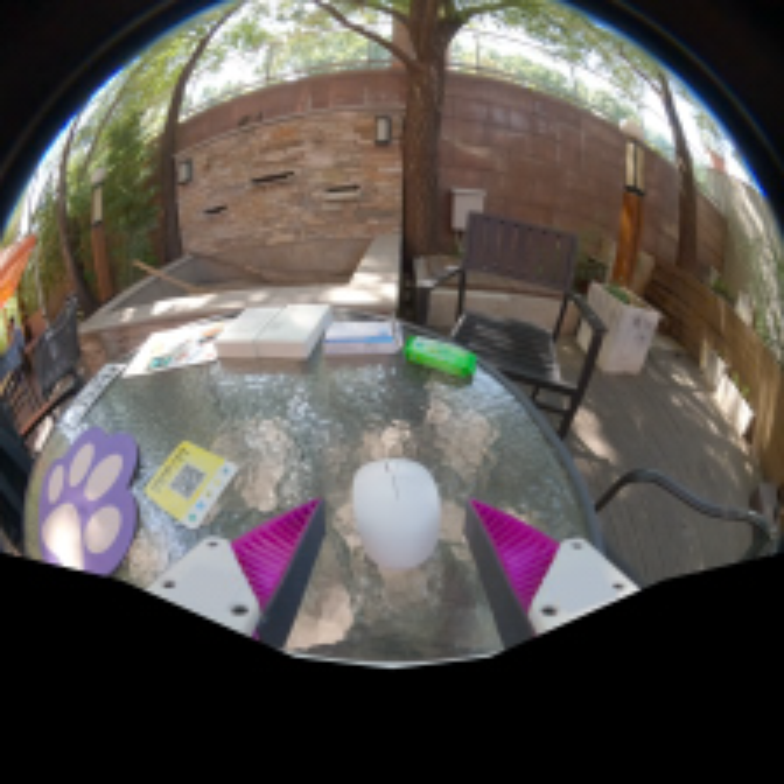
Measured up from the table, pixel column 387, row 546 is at 3 centimetres.
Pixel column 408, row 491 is 4 centimetres above the table.
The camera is 22 centimetres above the table.
